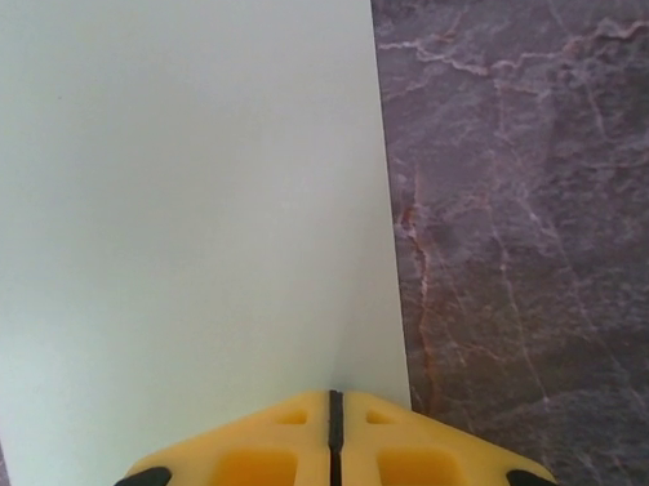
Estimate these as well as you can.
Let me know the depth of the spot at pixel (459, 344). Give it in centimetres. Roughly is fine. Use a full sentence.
Relative to the camera, the spot at pixel (459, 344) sits at a depth of 8 cm.
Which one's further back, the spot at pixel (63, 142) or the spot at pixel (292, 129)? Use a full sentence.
Given the spot at pixel (63, 142) and the spot at pixel (292, 129), the farther one from the lens is the spot at pixel (63, 142).
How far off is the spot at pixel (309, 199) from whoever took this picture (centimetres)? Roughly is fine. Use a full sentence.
Judging by eye, the spot at pixel (309, 199) is 9 cm from the camera.
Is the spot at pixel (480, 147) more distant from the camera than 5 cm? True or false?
True.
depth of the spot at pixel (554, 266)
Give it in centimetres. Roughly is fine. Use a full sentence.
The camera is separated from the spot at pixel (554, 266) by 7 cm.
